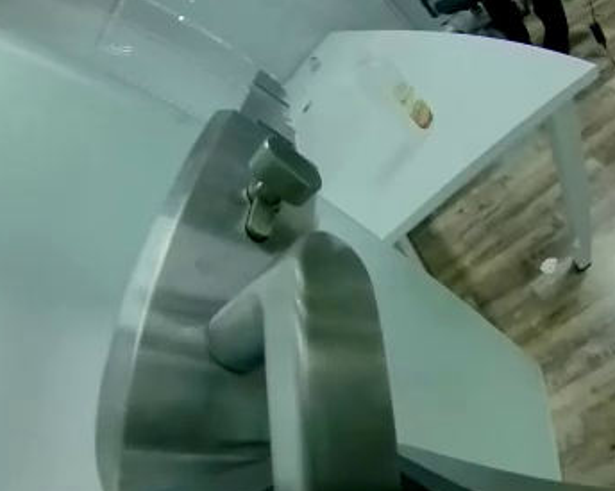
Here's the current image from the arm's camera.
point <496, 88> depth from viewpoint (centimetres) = 39
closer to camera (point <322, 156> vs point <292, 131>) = point <322, 156>
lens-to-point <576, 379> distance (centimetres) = 50
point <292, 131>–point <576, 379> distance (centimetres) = 142
